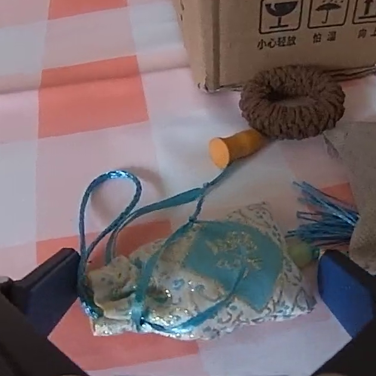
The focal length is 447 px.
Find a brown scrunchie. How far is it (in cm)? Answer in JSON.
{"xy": [293, 102], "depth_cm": 20.9}
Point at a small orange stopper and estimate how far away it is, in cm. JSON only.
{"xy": [233, 150], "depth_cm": 18.7}
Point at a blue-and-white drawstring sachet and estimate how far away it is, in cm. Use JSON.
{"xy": [224, 275], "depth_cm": 13.1}
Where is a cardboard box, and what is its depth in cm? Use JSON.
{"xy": [355, 0], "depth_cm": 19.3}
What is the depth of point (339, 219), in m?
0.17
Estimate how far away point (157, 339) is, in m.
0.14
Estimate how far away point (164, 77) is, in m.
0.23
